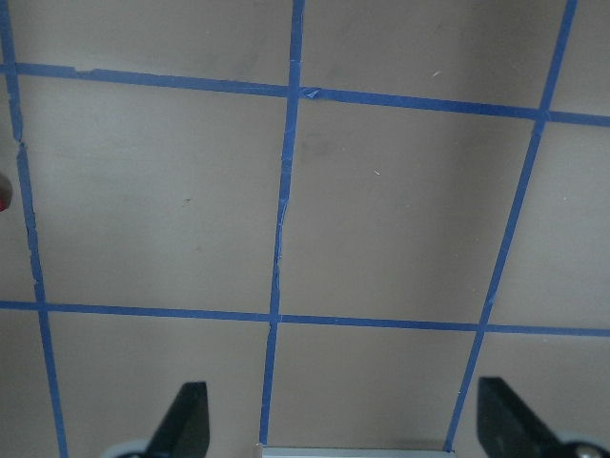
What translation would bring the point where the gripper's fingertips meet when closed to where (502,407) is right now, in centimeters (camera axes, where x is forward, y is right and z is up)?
(-3.5, 4.4, 0.7)

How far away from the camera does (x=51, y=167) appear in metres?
0.409

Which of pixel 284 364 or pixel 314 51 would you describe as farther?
pixel 284 364

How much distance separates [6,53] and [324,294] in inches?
14.34

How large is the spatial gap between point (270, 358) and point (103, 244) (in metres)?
0.216

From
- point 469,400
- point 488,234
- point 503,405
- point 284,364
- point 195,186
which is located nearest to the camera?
point 503,405

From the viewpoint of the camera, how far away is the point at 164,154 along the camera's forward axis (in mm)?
410

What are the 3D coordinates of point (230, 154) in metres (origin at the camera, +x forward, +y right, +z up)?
(0.414, -0.071, 0.071)

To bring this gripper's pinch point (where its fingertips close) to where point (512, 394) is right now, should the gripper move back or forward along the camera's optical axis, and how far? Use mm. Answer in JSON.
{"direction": "back", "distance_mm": 29}

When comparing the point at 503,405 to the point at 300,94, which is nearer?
the point at 503,405

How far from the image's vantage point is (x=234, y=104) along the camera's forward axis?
1.304ft

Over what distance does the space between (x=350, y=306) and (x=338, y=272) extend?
4.4cm

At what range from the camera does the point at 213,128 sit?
404mm

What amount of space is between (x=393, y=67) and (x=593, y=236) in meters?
0.282

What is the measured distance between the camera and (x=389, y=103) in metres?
0.405

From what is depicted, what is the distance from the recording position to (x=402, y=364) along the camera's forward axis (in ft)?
1.692

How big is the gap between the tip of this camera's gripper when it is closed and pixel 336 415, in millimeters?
414

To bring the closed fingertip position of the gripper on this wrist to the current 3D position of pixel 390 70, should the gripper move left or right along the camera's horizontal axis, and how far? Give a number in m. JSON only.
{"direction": "right", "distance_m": 0.062}

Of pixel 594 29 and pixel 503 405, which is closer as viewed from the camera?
pixel 503 405

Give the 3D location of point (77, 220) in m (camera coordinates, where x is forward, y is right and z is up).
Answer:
(0.429, -0.222, 0.009)

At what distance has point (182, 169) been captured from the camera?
416 mm

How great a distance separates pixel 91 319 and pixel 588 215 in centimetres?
53.2

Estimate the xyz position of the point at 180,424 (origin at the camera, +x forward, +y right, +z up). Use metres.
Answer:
(0.118, -0.034, -0.052)

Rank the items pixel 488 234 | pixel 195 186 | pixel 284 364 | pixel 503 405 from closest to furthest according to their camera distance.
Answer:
pixel 503 405, pixel 195 186, pixel 488 234, pixel 284 364

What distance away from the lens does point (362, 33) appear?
1.252ft

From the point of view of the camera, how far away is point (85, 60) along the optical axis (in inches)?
14.83

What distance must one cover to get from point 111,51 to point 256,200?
180mm
